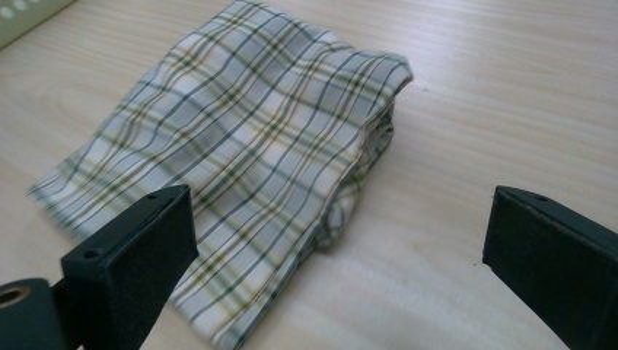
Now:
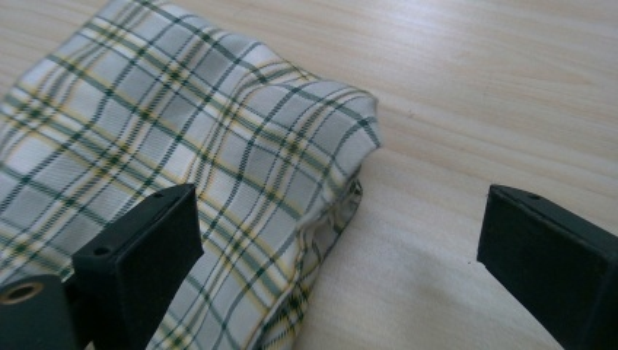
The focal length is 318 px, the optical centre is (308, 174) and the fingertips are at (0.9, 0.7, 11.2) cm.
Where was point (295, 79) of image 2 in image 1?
[353, 50]
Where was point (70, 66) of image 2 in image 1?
[210, 37]
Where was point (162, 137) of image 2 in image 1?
[263, 85]
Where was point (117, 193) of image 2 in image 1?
[233, 116]
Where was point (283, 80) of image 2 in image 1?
[346, 51]
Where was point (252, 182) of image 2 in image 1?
[326, 109]
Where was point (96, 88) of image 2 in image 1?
[226, 51]
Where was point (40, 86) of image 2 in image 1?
[191, 48]
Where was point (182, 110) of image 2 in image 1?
[277, 69]
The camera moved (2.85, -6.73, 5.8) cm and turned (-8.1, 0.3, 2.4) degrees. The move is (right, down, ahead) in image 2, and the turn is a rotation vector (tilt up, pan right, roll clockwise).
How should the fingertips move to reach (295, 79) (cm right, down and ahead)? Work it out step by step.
Match in image 1: (353, 50)
Lens distortion: small
Corrected for the turn = (353, 50) rotated by (8.1, -0.3, -2.4) degrees = (348, -7)
Disparity in y = -7 − 79 = -86 px
Pixels from centre = -7 − 174 = -181 px
Depth = (focal length × move down − pixels from centre × move ahead) ÷ disparity = (318 × (-6.73) − (-181) × 5.8) ÷ (-86) = (-2140.14 − (-1049.8)) ÷ (-86) = -1090.34 ÷ (-86) = 12.7 cm
Right of the camera = (x − centre x) × depth ÷ focal length = (295 − 308) × 12.7 ÷ 318 = -0.5 cm
Down from the camera = (y − centre y) × depth ÷ focal length = (79 − 174) × 12.7 ÷ 318 = -3.8 cm
Offset = (right, down, depth) − fingertips = (-0.5, -3.8, 12.7) − (0.9, 0.7, 11.2) = (-1.4, -4.5, 1.5) cm
Between the fingers? no
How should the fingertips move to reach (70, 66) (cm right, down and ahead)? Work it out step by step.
Match in image 1: (210, 37)
Lens distortion: small
Corrected for the turn = (210, 37) rotated by (8.1, -0.3, -2.4) degrees = (194, -16)
Disparity in x = 194 − 70 = 124 px
Pixels from centre = 194 − 308 = -114 px
Depth = (focal length × move right − pixels from centre × move ahead) ÷ disparity = (318 × 2.85 − (-114) × 5.8) ÷ 124 = (906.3 − (-661.2)) ÷ 124 = 1567.5 ÷ 124 = 12.6 cm
Right of the camera = (x − centre x) × depth ÷ focal length = (70 − 308) × 12.6 ÷ 318 = -9.4 cm
Down from the camera = (y − centre y) × depth ÷ focal length = (66 − 174) × 12.6 ÷ 318 = -4.3 cm
Offset = (right, down, depth) − fingertips = (-9.4, -4.3, 12.6) − (0.9, 0.7, 11.2) = (-10.3, -5.0, 1.4) cm
Between the fingers? no
